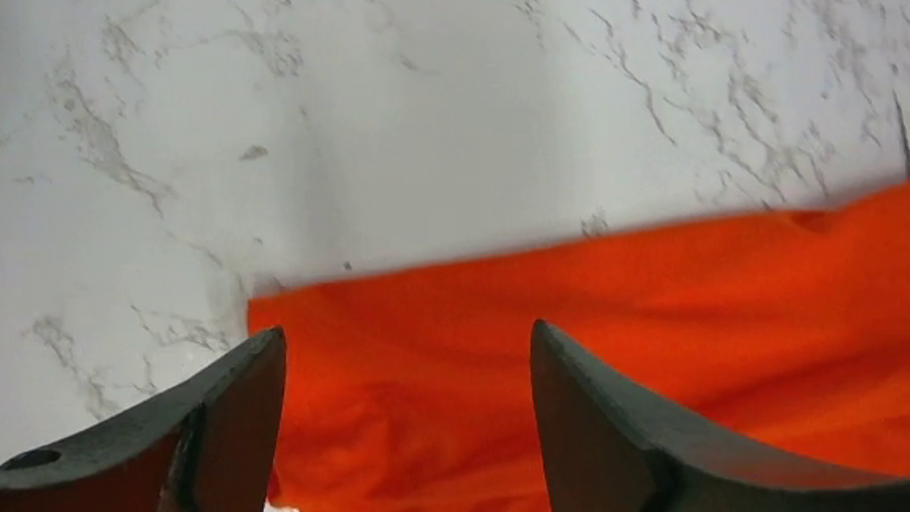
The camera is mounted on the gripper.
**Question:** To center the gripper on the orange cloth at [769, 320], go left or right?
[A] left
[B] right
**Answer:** B

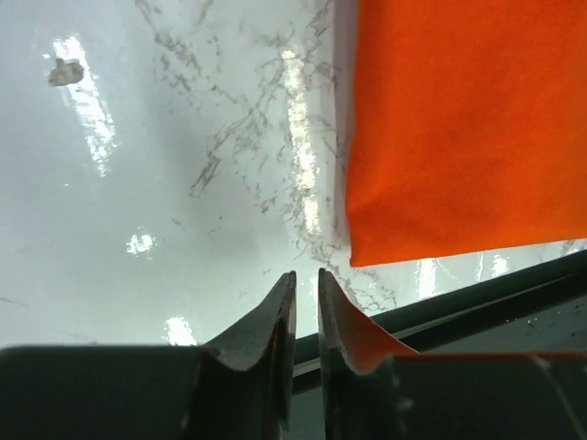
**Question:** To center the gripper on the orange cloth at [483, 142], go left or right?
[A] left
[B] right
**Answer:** B

